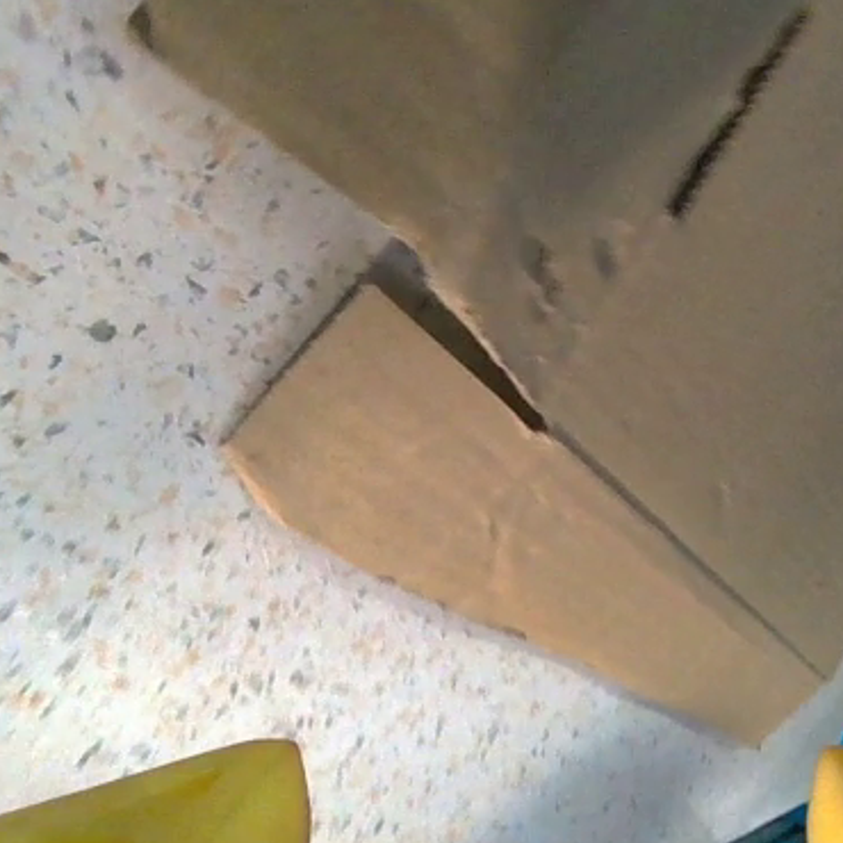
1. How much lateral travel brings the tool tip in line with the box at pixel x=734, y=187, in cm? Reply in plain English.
Maybe 3.8 cm to the right.
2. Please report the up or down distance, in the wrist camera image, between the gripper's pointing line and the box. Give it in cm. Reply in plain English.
Just 3.9 cm up.
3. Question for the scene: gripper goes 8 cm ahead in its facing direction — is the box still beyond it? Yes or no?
Yes
